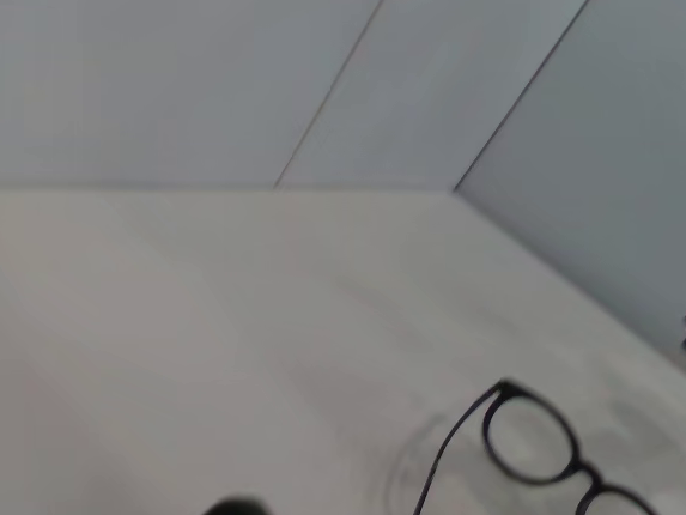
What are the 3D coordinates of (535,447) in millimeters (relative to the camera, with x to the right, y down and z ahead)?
(136, 134, 522)

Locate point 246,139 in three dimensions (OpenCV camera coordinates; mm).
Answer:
(-75, -91, 562)

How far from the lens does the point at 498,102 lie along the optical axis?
2.902 ft

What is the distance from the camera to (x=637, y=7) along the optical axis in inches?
33.22

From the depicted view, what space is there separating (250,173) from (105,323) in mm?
249

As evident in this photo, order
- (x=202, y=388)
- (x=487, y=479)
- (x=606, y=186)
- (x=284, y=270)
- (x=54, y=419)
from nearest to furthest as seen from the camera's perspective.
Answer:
(x=54, y=419) < (x=202, y=388) < (x=487, y=479) < (x=284, y=270) < (x=606, y=186)

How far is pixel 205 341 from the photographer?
414 millimetres

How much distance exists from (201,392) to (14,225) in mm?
144

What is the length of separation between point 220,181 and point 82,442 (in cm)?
30.3

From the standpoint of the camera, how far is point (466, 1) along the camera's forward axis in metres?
0.670

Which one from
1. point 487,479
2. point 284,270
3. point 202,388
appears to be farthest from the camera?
point 284,270

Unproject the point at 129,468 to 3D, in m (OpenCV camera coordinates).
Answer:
(-0.092, 0.091, 0.313)

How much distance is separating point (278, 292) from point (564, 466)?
235mm

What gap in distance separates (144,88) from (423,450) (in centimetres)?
28.0

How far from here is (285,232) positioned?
587 mm

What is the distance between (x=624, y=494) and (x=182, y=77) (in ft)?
1.365

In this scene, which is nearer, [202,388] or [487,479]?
[202,388]

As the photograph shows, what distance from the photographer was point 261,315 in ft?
1.533

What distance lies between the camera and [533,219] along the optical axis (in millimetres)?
917

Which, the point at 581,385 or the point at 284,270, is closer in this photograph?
the point at 284,270

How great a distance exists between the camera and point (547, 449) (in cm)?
52.7

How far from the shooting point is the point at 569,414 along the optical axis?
595 millimetres

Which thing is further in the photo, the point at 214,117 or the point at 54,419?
the point at 214,117
